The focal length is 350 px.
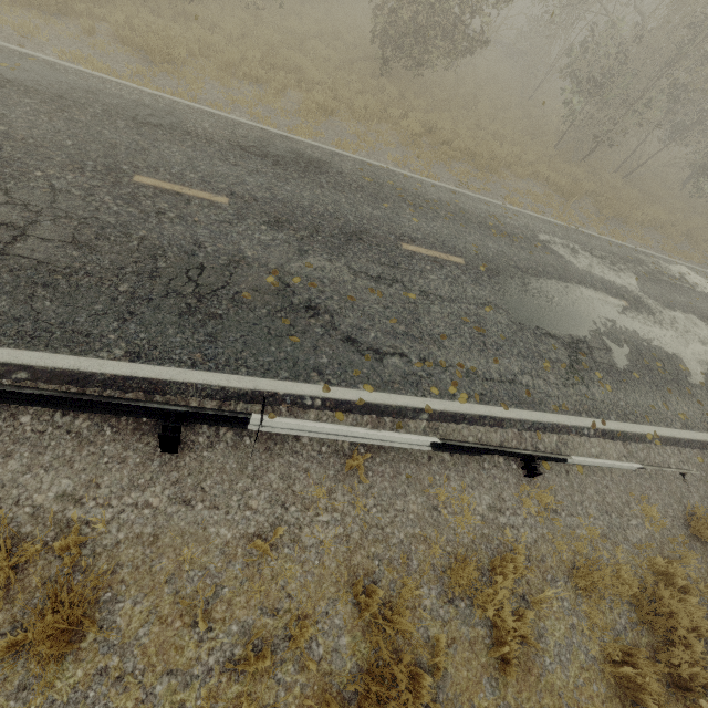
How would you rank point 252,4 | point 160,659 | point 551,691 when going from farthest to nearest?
1. point 252,4
2. point 551,691
3. point 160,659

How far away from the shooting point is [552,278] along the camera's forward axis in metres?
8.74

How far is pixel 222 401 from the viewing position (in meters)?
4.48

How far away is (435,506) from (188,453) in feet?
10.3

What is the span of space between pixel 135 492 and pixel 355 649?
2.74 metres

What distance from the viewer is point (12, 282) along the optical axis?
431cm

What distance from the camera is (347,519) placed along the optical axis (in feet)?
13.8

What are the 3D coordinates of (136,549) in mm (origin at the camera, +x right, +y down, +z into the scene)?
(-2098, 1884, 3416)

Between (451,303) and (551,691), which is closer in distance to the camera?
(551,691)

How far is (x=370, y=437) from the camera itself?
4559 mm

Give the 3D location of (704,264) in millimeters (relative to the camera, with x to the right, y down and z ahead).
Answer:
(14063, -3577, 14219)

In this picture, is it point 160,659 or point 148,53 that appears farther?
point 148,53

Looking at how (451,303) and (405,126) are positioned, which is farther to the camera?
(405,126)

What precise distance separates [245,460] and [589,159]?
20.4 m

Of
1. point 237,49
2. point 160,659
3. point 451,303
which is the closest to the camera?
point 160,659

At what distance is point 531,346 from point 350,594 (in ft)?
17.9

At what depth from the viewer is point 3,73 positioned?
6531 millimetres

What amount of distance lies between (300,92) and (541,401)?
11.7 metres

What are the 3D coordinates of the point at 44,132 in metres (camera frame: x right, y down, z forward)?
(-5.17, -3.71, 5.91)

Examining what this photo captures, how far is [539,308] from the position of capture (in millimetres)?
7766

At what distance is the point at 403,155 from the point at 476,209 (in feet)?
9.87

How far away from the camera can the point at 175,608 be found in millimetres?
3260

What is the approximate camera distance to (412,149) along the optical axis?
36.7ft
